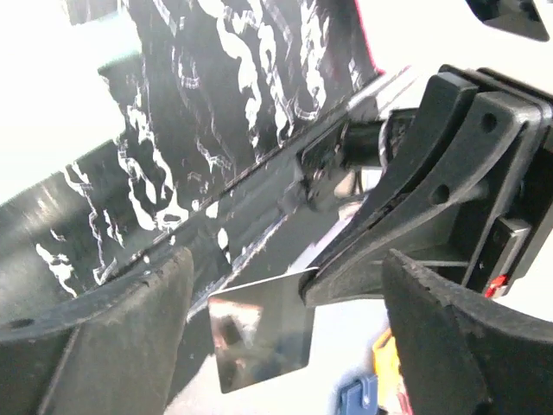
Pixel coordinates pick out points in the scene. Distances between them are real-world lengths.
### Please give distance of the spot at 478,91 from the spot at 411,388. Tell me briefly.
I'd say 127 mm.

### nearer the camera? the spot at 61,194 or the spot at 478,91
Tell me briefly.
The spot at 478,91, I think.

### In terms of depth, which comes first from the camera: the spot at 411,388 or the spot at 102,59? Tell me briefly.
That's the spot at 411,388.

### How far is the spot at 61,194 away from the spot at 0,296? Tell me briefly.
That's roughly 66 mm.

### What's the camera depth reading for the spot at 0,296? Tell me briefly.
215 mm or so.

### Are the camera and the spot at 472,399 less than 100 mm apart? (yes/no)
yes

